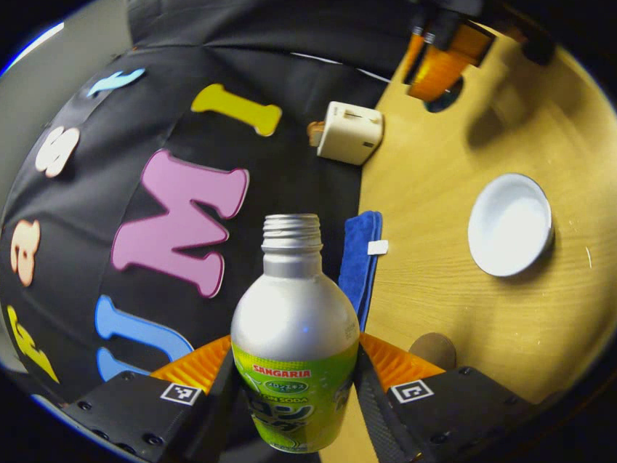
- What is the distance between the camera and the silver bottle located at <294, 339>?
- Depth: 8.1cm.
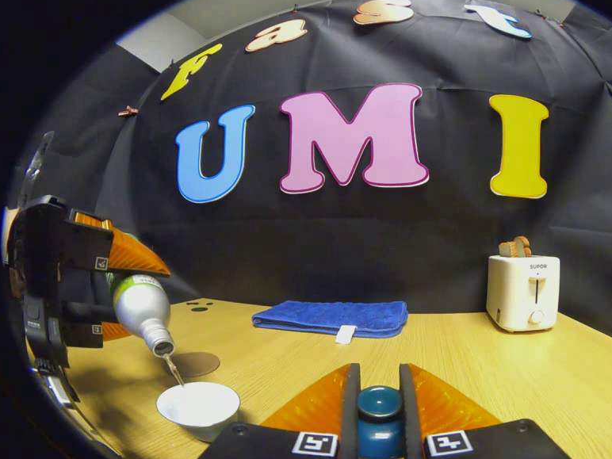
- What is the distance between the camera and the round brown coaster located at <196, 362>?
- Depth: 36.4cm.
